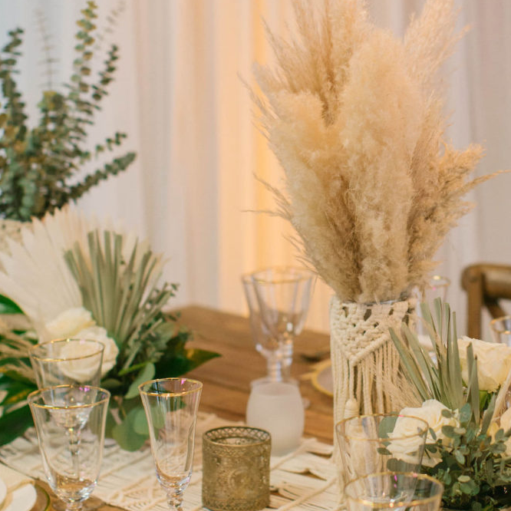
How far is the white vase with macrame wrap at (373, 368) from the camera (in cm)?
132.1
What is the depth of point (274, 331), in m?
1.71
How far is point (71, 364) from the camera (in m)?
1.35
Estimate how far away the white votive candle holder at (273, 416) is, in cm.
152.5
